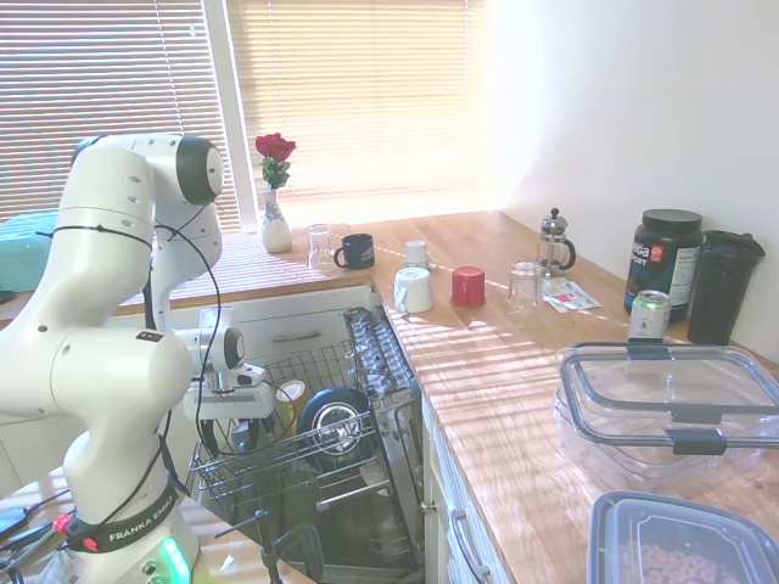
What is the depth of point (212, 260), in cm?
87.2
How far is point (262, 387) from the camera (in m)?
1.074
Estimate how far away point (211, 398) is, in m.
1.078
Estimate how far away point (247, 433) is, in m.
1.083
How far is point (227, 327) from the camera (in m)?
0.977
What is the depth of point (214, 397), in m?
1.077
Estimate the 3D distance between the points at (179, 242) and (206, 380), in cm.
35.3
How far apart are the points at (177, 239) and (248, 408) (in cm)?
42.8
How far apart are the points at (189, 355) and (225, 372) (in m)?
0.124
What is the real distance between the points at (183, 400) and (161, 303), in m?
0.298
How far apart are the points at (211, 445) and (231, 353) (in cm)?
28.2
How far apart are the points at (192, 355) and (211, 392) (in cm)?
16.0
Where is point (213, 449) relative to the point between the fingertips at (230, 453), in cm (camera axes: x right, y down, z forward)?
-4.0, -0.8, 0.0
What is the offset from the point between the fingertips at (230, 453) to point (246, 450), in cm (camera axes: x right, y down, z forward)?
4.2, -1.1, -1.7
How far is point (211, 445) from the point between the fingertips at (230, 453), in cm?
4.7
